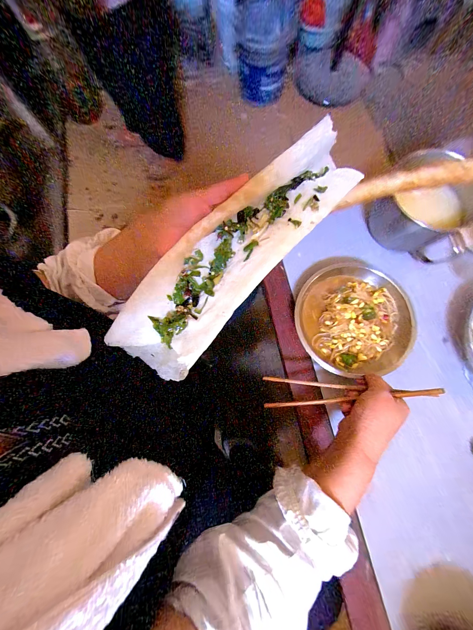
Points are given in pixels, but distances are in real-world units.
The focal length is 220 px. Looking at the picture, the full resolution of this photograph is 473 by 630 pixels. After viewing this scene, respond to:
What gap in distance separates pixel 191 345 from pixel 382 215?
40.5cm

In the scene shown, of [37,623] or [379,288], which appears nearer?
[37,623]

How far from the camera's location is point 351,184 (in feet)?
0.829

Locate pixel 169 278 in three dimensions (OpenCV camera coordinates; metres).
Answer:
(-0.078, -0.042, 0.256)

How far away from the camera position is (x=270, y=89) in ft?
0.540

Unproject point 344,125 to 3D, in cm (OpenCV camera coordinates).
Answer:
(16.7, -29.3, 34.1)

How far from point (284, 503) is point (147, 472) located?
0.160 m

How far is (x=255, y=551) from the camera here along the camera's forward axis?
22.6 cm

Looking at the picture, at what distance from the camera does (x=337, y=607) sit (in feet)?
1.163

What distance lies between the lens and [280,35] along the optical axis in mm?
121

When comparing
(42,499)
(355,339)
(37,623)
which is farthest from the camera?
(355,339)

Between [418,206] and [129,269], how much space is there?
501 mm

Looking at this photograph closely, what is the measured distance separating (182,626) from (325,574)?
139mm

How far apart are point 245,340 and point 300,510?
23.5cm

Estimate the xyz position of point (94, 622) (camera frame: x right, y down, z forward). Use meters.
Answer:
(-0.081, 0.177, 0.126)

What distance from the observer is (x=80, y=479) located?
0.171 m

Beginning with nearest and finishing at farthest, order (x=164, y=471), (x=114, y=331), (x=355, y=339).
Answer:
1. (x=164, y=471)
2. (x=114, y=331)
3. (x=355, y=339)

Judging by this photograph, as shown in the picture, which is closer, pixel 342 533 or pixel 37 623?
pixel 37 623

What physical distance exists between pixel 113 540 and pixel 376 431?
0.276 metres

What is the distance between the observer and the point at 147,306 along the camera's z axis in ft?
0.827

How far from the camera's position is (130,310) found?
24.4 centimetres

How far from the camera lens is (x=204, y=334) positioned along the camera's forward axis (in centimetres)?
24.4

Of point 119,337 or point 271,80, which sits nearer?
point 271,80
